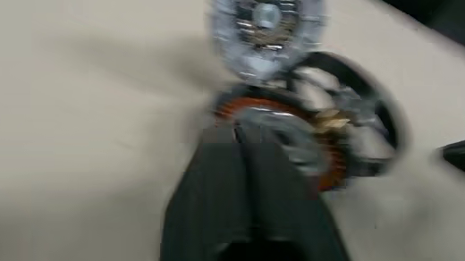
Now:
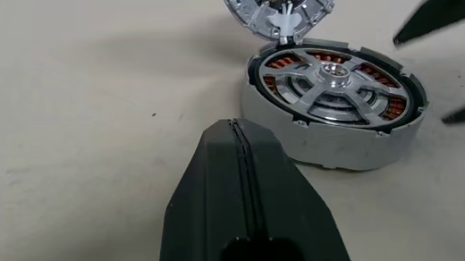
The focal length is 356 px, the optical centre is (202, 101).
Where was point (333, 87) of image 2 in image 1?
moved
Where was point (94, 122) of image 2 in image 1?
[76, 169]
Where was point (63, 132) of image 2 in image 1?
[43, 185]
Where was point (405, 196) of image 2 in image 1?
[377, 244]
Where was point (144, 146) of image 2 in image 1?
[144, 201]
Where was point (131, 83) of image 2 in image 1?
[102, 115]
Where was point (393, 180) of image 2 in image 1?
[364, 228]
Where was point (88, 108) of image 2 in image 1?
[62, 149]
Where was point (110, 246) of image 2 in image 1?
out of view
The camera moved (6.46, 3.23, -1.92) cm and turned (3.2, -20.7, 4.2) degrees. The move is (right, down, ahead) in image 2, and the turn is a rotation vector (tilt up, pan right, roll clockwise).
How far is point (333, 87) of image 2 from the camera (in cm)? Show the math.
Match in image 1: it moved, so can't triangulate
Estimated depth ≈ 17.7 cm
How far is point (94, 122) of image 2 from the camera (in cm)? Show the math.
Match in image 1: (76, 169)
Lens distortion: small
With the camera's turn undone = (76, 169) rotated by (-3.2, 20.7, -4.2) degrees = (214, 190)
Shift in x = 214 − 94 = 120 px
Pixels from centre = 214 − 202 = 12 px
Depth = (focal length × move right − pixels from centre × move ahead) / shift = (356 × 6.46 − 12 × (-1.92)) / 120 = (2299.76 − (-23.04)) / 120 = 2322.8 / 120 = 19.4 cm
